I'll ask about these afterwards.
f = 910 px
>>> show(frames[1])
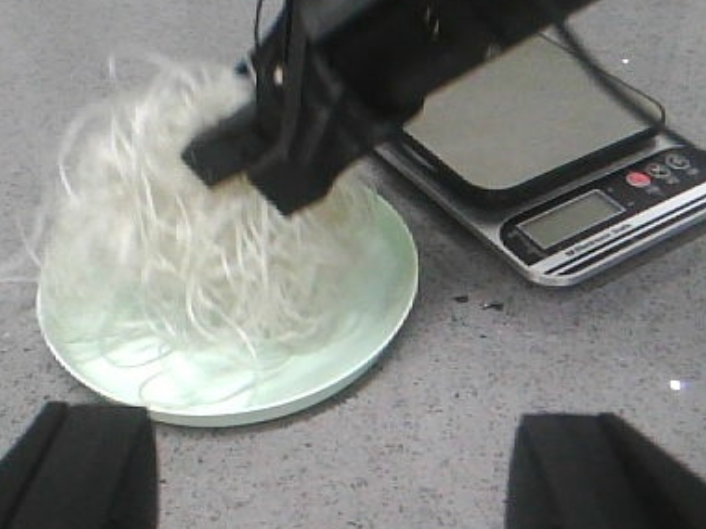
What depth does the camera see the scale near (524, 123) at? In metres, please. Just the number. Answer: 0.501
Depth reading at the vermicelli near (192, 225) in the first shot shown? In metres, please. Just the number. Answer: 0.394
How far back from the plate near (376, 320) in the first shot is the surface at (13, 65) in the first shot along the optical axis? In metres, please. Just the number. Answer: 0.221
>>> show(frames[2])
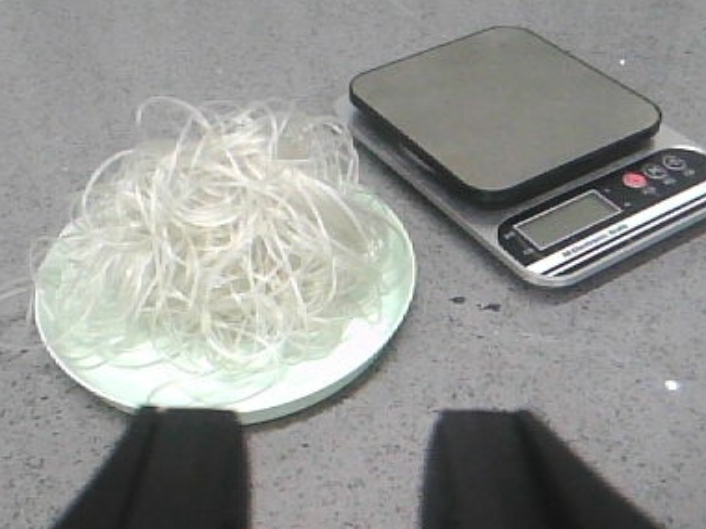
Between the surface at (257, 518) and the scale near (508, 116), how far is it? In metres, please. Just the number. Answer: 0.266
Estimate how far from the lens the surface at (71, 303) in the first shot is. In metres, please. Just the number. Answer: 0.430
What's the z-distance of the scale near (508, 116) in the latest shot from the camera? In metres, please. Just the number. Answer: 0.509
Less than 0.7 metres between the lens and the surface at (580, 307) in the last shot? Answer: Yes.
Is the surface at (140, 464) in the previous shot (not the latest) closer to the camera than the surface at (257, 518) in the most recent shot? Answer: Yes.
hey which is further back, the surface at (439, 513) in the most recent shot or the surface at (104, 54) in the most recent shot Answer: surface at (104, 54) in the most recent shot
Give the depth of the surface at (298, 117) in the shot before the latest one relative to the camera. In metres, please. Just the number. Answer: 0.331
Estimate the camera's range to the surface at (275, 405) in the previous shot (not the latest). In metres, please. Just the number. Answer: 0.378
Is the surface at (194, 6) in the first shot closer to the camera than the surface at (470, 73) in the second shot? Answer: No.
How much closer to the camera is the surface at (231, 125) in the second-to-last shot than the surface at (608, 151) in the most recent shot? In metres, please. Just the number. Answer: 0.136
